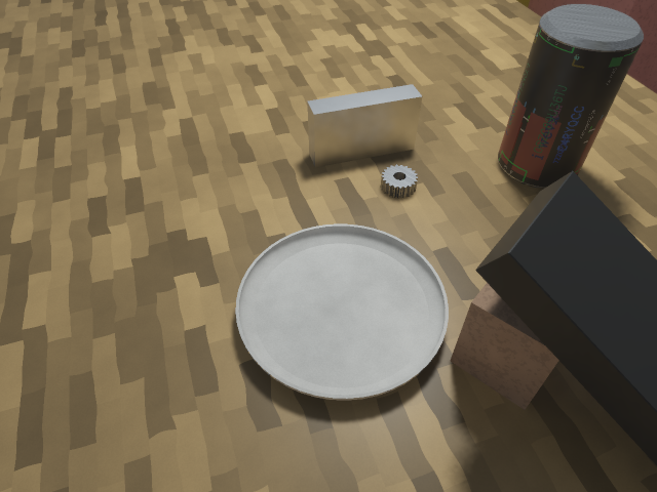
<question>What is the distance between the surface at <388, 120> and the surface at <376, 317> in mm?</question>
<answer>176mm</answer>
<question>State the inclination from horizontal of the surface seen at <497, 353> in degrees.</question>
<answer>90°</answer>
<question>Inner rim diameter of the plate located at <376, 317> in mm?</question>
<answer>129mm</answer>
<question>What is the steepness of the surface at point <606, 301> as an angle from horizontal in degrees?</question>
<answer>28°</answer>
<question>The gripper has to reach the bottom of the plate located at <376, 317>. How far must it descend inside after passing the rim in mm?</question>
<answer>9mm</answer>
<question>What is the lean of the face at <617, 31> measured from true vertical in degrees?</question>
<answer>90°</answer>
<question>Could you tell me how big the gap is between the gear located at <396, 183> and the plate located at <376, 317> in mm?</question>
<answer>50mm</answer>
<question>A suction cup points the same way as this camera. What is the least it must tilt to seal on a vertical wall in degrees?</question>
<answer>48°</answer>
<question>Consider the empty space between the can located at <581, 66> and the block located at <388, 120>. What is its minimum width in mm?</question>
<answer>71mm</answer>
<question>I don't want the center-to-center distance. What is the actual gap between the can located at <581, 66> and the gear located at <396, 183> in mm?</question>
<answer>75mm</answer>
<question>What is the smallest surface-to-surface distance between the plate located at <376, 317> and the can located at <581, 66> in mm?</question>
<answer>125mm</answer>
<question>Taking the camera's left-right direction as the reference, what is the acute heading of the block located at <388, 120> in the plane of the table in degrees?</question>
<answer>17°</answer>
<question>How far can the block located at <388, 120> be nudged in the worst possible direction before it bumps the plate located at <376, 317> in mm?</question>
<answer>81mm</answer>
